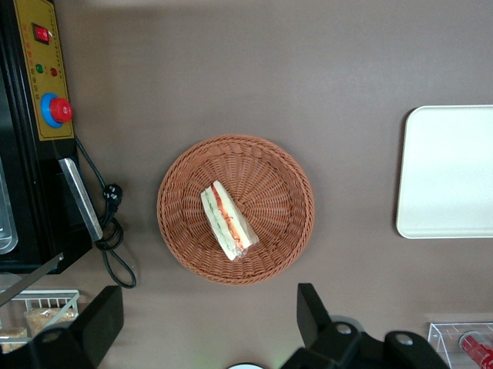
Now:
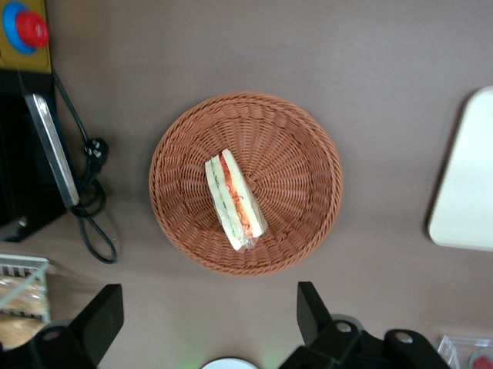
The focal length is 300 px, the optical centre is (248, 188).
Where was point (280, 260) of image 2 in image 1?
[272, 267]
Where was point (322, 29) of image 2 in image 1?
[280, 78]
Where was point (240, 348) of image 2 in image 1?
[251, 353]
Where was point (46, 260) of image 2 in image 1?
[77, 291]
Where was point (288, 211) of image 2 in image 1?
[274, 225]
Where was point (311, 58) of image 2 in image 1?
[275, 100]
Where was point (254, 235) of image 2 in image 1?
[244, 246]
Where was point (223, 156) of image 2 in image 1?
[214, 186]
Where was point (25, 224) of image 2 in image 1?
[62, 258]
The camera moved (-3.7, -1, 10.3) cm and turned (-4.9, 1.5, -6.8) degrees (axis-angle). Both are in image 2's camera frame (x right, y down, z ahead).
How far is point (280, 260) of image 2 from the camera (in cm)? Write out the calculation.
Same point in image 1: (272, 267)
Lens distortion: small
With the camera's turn undone = (272, 267) rotated by (4.9, -1.5, 6.8) degrees = (256, 242)
Disparity in x = 256 - 280 = -24 px
Pixels from centre = 256 - 248 = 8 px
Depth = (focal length * move right - pixels from centre * move ahead) / disparity = (300 * (-3.7) - 8 * 10.3) / (-24) = (-1110 - 82.4) / (-24) = -1192.4 / (-24) = 49.7 cm
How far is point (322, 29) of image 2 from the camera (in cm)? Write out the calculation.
Same point in image 1: (280, 78)
Lens distortion: small
With the camera's turn undone = (280, 78) rotated by (4.9, -1.5, 6.8) degrees = (288, 53)
Disparity in x = 288 - 322 = -34 px
Pixels from centre = 288 - 248 = 40 px
Depth = (focal length * move right - pixels from centre * move ahead) / disparity = (300 * (-3.7) - 40 * 10.3) / (-34) = (-1110 - 412) / (-34) = -1522 / (-34) = 44.8 cm
